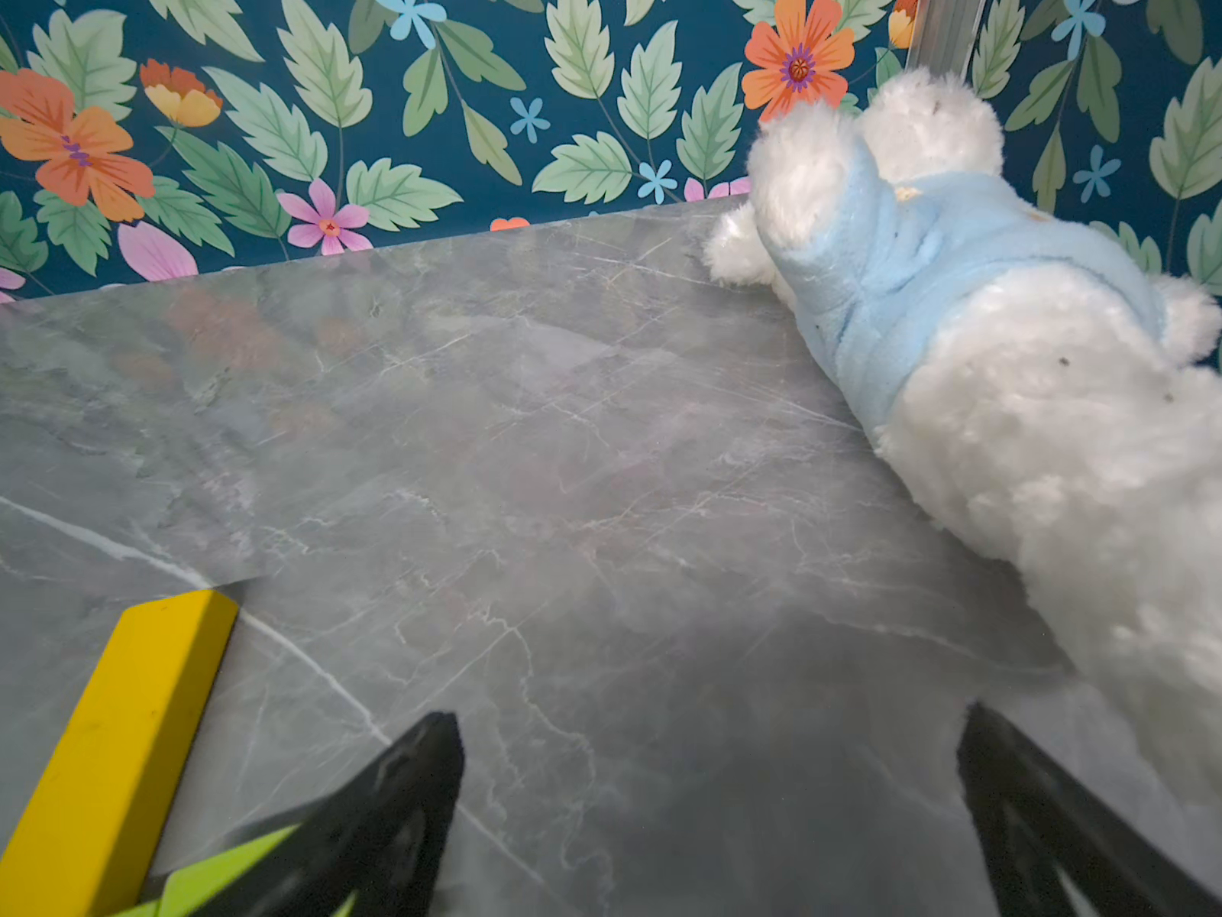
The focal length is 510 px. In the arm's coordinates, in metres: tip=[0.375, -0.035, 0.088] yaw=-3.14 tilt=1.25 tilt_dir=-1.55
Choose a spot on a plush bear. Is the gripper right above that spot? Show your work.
Plush bear: pixel (1194, 520)
Where the gripper would land: (705, 835)
Offset right in the image ≈ 0.098 m
Offset up in the image ≈ 0.030 m
Image right, in the arm's axes = (cos(yaw), sin(yaw)) = (cos(-3.14), sin(-3.14)) = (-1.000, -0.002)
Image up, in the arm's axes = (-sin(yaw), cos(yaw)) = (0.002, -1.000)
Move = offset right × image right + offset up × image up = 0.098 × (-1.000, -0.002) + 0.030 × (0.002, -1.000) = (-0.098, -0.030) m
Target = tip + move = (0.375, -0.035) + (-0.098, -0.030) = (0.277, -0.065) m
Length of the move = √((-0.098)² + (-0.030)²) = 0.102 m
Lined up (within 0.02 m)? 0.102 ≥ 0.02, so no
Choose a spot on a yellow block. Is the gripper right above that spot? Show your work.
Yellow block: pixel (79, 854)
Where the gripper would land: (705, 835)
Offset right in the image ≈ -0.167 m
Offset up in the image ≈ -0.008 m
Image right, in the arm's axes = (cos(yaw), sin(yaw)) = (cos(-3.14), sin(-3.14)) = (-1.000, -0.002)
Image up, in the arm's axes = (-sin(yaw), cos(yaw)) = (0.002, -1.000)
Move = offset right × image right + offset up × image up = -0.167 × (-1.000, -0.002) + (-0.008) × (0.002, -1.000) = (0.167, 0.008) m
Target = tip + move = (0.375, -0.035) + (0.167, 0.008) = (0.542, -0.027) m
Length of the move = √(0.167² + 0.008²) = 0.167 m
Lined up (within 0.02 m)? 0.167 ≥ 0.02, so no
